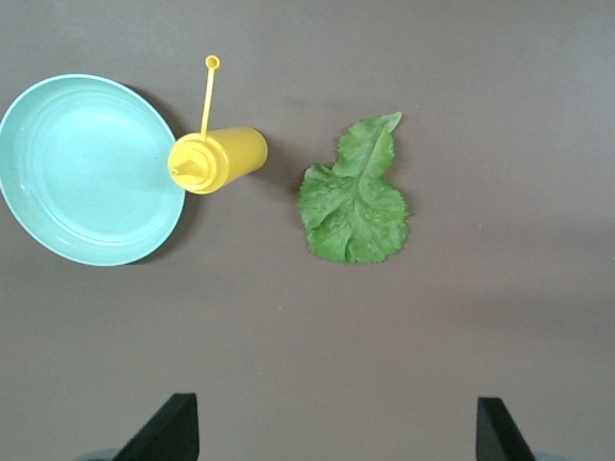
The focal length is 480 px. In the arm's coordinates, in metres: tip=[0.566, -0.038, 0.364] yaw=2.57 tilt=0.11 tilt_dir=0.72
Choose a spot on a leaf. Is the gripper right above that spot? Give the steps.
Leaf: at (354, 213)
Spot straight below the gripper: (369, 217)
Offset right in the image ≈ -0.016 m
Offset up in the image ≈ 0.004 m
Image right, in the arm's axes = (cos(yaw), sin(yaw)) = (cos(2.57), sin(2.57)) = (-0.841, 0.541)
Image up, in the arm's axes = (-sin(yaw), cos(yaw)) = (-0.541, -0.841)
Move = offset right × image right + offset up × image up = -0.016 × (-0.841, 0.541) + 0.004 × (-0.541, -0.841) = (0.011, -0.012) m
Target = tip + move = (0.566, -0.038) + (0.011, -0.012) = (0.577, -0.050) m
Length of the move = √(0.011² + (-0.012)²) = 0.016 m
Lined up (within 0.02 m)? 0.016 < 0.02, so yes
